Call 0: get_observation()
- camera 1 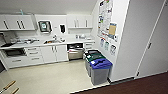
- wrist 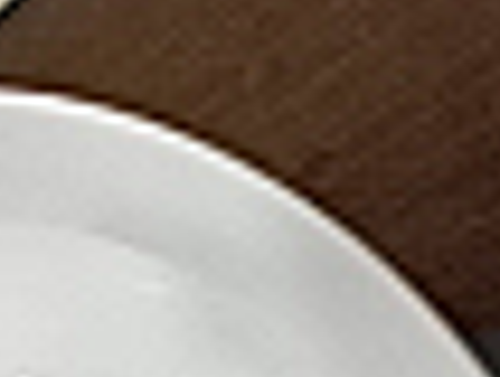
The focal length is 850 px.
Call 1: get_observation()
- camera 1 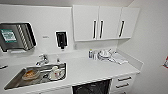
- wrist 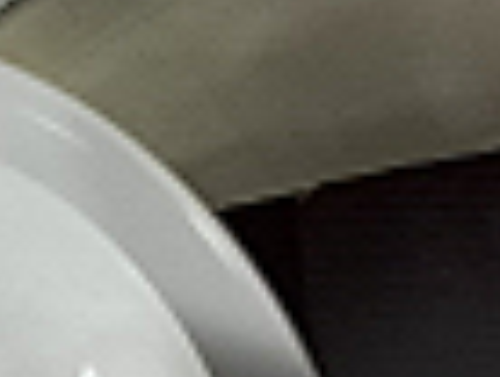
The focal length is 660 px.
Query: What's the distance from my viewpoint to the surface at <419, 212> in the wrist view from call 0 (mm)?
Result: About 835 mm
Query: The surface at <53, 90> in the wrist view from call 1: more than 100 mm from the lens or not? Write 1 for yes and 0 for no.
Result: 1
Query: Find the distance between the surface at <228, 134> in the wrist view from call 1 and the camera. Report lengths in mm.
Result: About 839 mm
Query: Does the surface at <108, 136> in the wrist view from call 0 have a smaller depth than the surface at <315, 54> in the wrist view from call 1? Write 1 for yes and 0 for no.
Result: 1
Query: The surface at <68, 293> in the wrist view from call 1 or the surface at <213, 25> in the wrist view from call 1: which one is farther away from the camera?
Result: The surface at <213, 25> in the wrist view from call 1
